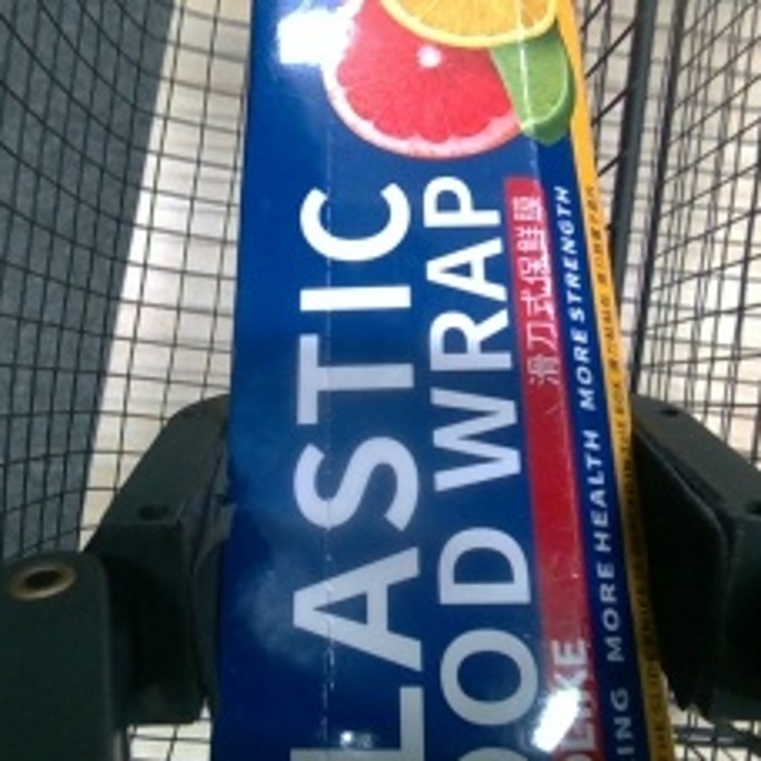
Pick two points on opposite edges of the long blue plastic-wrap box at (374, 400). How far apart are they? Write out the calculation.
True span ≈ 4.8 cm
Endpoints: (231, 400), (629, 400)
Apparent span = 629 − 231 = 398 px
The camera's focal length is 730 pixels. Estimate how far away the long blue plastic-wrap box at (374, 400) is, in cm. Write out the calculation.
Depth = focal length × true span / apparent span = 730 × 4.8 / 398 = 8.8 cm
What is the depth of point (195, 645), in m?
0.076
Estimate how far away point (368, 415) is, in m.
0.088
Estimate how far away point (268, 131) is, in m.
0.097
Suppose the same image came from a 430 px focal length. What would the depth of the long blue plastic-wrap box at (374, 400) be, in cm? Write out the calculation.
Depth = focal length × true span / apparent span = 430 × 4.8 / 398 = 5.2 cm
